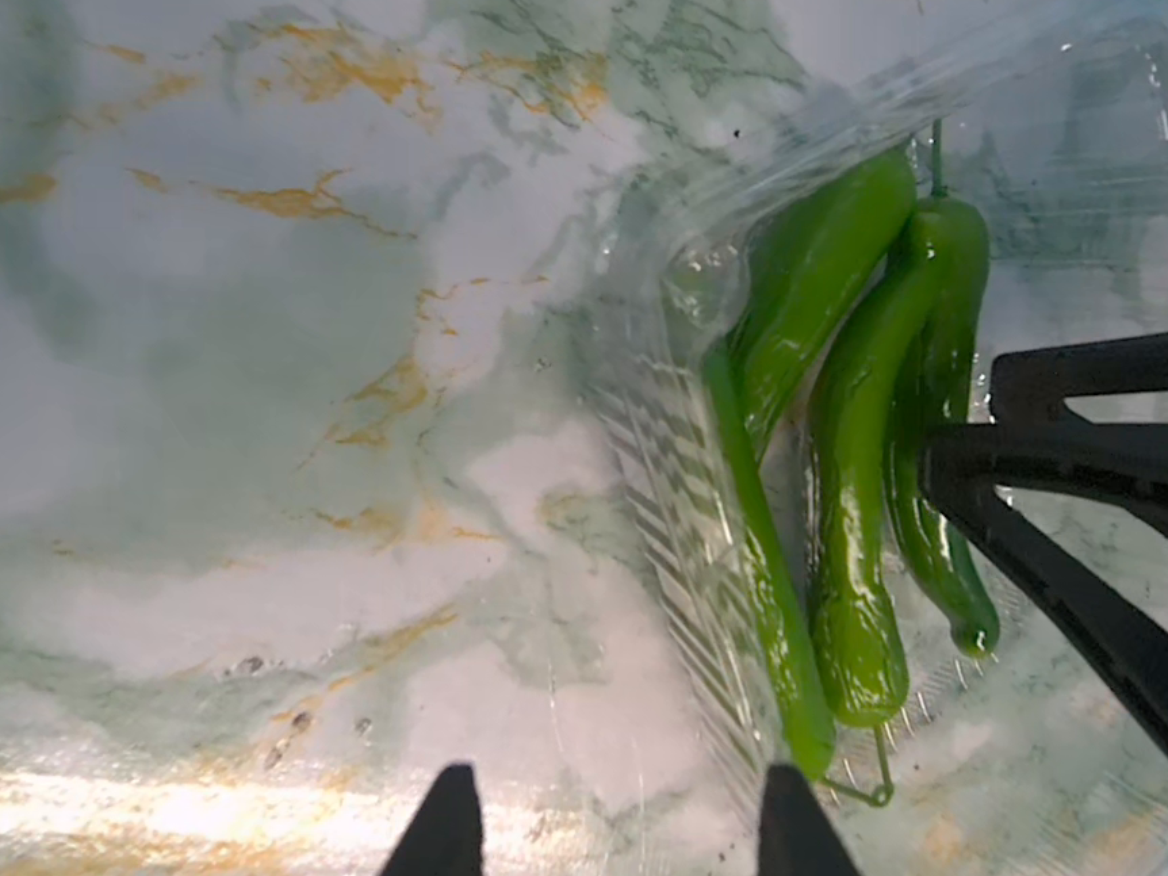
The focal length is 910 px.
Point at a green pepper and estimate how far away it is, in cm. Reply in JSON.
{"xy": [761, 550], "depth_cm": 17.4}
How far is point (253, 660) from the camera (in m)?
0.153
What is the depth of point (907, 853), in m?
0.231
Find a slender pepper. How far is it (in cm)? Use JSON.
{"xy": [850, 398], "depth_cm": 18.3}
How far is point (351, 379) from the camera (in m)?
0.157
